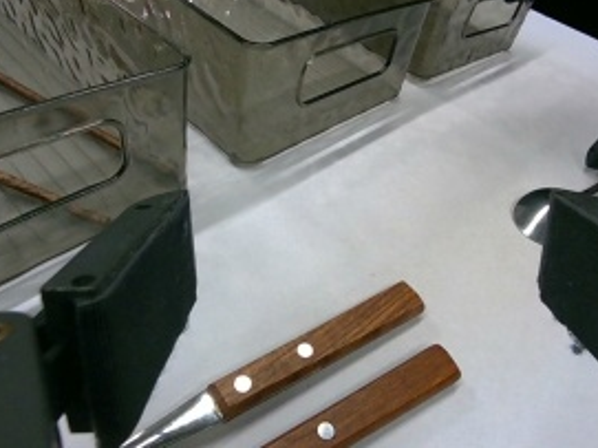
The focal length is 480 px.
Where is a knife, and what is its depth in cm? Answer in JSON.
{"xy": [338, 336], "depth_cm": 18.9}
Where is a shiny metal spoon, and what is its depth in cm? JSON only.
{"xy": [530, 210], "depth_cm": 28.3}
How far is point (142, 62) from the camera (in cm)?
22.3
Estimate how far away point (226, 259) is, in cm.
21.9
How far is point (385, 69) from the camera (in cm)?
31.1
